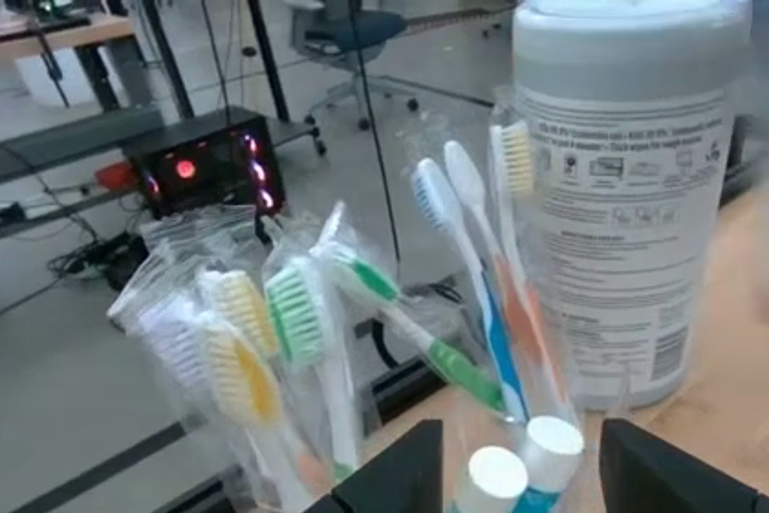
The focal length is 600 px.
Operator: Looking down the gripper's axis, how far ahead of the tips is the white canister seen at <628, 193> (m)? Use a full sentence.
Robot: Only counting the approach direction, the white canister seen at <628, 193> is forward of the fingertip plane by 0.168 m.
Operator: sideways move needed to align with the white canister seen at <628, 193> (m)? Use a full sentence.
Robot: For the fingers to line up with the white canister seen at <628, 193>, the hand should shift 0.061 m right.
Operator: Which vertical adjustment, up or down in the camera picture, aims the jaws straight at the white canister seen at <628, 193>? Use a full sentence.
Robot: In the camera picture, the vertical way to aim at the white canister seen at <628, 193> is up.
